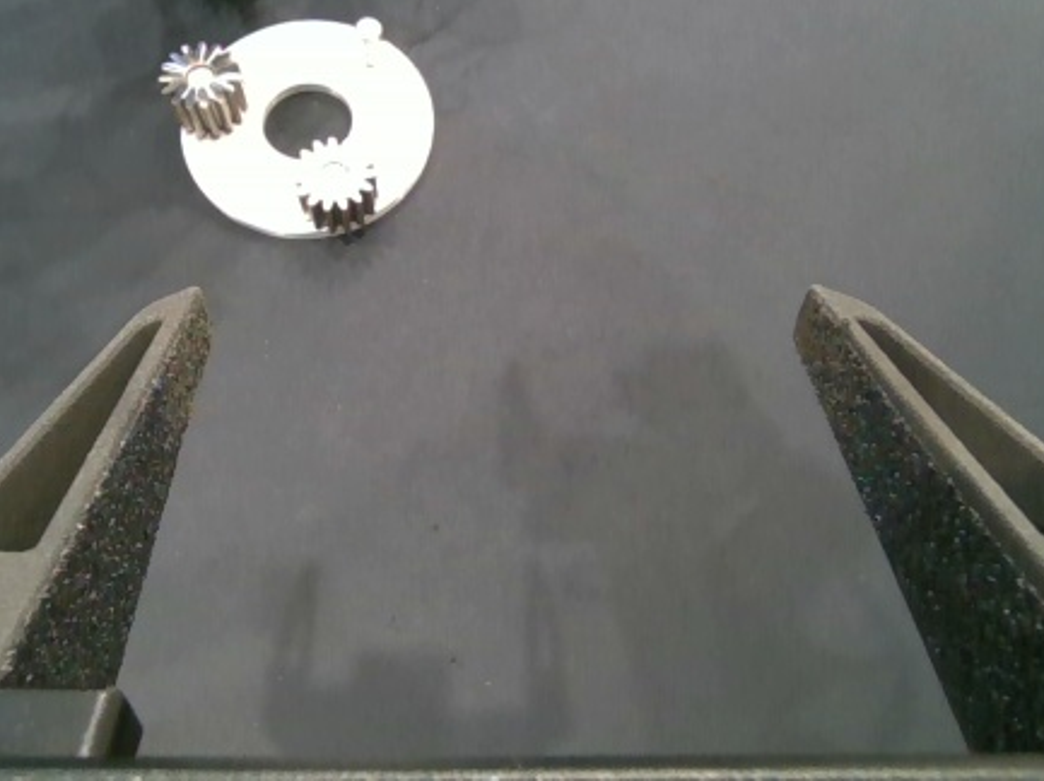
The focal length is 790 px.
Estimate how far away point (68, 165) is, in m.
0.429
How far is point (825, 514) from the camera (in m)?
0.368
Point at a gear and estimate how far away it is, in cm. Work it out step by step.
Location: (203, 78)
Endpoints: (181, 47), (229, 130)
Size in the image = √((229 − 181)² + (130 − 47)²) = 96 px
Actual size ≈ 4.9 cm
Distance = focal length × actual size ÷ size in the image = 790 × 4.9 ÷ 96 = 40.3 cm
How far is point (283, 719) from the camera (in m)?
0.337
